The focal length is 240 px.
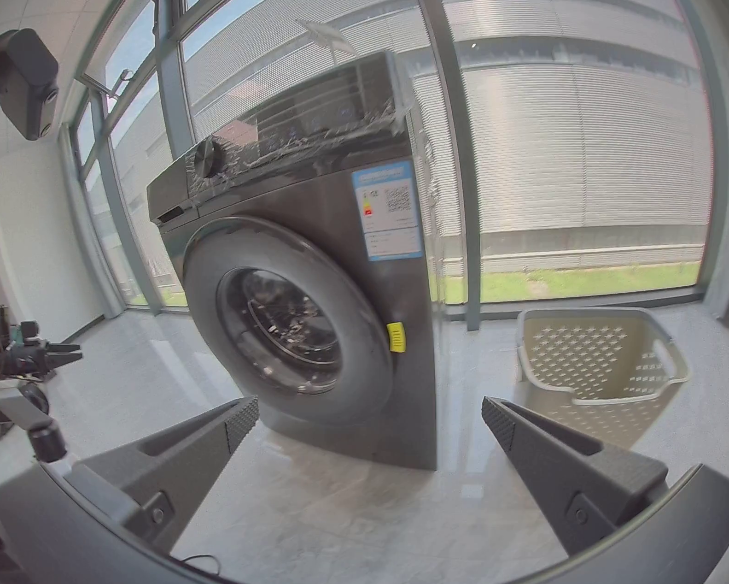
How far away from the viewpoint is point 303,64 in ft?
2.577

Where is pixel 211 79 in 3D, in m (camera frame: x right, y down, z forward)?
(-0.878, -1.196, 0.902)

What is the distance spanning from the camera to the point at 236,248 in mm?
370

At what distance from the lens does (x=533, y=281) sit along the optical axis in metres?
0.970

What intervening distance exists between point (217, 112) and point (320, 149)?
4.526ft

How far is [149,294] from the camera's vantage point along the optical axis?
202.0cm

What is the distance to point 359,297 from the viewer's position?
336mm

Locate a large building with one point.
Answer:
[585, 137]

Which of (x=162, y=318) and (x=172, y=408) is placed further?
(x=162, y=318)

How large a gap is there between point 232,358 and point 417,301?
1.648ft

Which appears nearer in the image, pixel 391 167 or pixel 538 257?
pixel 391 167

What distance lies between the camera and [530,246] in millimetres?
895

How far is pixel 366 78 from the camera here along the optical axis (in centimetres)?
19.4

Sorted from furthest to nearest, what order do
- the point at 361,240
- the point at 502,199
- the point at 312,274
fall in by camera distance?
1. the point at 502,199
2. the point at 312,274
3. the point at 361,240

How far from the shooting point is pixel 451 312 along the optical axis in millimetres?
1110

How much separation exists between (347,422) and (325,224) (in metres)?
0.430

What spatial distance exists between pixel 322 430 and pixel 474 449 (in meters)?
0.428

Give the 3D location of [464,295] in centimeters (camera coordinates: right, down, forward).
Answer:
(44.2, 1.8, 100.8)
